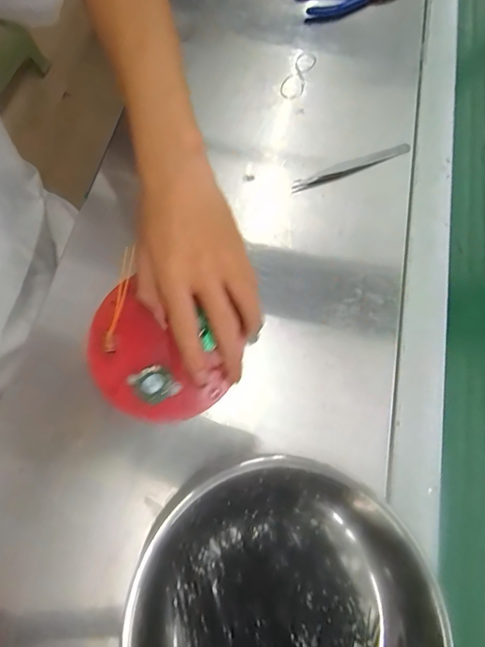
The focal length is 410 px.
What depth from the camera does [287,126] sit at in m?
0.399

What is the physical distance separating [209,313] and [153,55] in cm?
20.6

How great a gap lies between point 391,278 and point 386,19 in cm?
32.2

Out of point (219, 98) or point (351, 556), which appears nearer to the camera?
point (351, 556)

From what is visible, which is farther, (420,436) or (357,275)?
(357,275)

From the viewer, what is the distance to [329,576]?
0.310 meters

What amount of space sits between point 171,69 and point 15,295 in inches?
10.54

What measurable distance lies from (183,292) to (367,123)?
0.274 m

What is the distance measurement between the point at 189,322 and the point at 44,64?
1303 millimetres

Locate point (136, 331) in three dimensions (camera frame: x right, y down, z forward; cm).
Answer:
(-9.1, 0.3, 35.2)

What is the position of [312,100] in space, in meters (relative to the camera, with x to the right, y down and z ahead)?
(0.074, -0.239, 0.413)

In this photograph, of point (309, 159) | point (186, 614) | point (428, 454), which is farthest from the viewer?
point (309, 159)

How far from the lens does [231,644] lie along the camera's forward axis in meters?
0.290

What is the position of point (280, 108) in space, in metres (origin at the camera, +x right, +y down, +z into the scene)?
(0.039, -0.227, 0.406)

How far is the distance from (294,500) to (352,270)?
215mm

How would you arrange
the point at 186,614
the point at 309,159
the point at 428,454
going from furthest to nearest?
1. the point at 309,159
2. the point at 428,454
3. the point at 186,614

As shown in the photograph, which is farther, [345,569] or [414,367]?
[414,367]

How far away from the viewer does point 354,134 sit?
0.404m

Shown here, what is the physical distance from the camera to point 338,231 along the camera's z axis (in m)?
0.388

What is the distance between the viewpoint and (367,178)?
15.46 inches

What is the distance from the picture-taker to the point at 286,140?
394mm

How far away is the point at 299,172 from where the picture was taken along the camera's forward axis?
38.1cm

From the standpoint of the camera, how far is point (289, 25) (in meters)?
0.460
